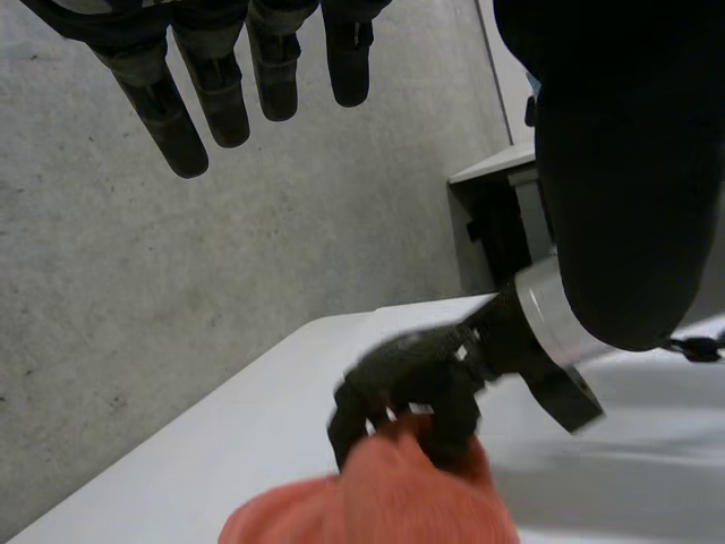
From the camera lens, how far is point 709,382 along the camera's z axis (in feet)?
1.26

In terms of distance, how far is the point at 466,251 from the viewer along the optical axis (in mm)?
1816

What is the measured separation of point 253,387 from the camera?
72.3 cm

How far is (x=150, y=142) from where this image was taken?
743mm

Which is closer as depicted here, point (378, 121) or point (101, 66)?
point (101, 66)

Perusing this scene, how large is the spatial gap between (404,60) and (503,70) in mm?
1037

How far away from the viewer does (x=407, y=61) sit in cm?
160.3

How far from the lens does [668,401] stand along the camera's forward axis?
379 millimetres

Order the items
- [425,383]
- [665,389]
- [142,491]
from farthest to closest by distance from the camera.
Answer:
[142,491], [665,389], [425,383]

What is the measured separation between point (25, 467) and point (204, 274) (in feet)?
1.22

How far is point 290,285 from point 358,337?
0.26 meters

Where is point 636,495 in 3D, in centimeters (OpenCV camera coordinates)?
(18.9, 15.3, 30.6)

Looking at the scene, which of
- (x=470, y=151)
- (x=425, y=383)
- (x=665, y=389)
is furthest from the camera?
(x=470, y=151)

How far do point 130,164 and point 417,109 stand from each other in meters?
1.16

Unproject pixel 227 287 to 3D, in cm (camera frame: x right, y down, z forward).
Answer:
(-25.6, 2.1, 83.3)

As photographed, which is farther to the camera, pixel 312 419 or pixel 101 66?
pixel 101 66

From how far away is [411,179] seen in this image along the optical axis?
150.6cm

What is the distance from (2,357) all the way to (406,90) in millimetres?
1403

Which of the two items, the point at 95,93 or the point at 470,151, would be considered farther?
the point at 470,151

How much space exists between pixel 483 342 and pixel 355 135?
1.06 meters

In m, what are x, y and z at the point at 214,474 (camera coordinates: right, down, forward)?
(-0.170, 0.227, 0.505)

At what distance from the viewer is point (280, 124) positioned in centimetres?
101.4

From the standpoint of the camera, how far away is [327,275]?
1.08 metres
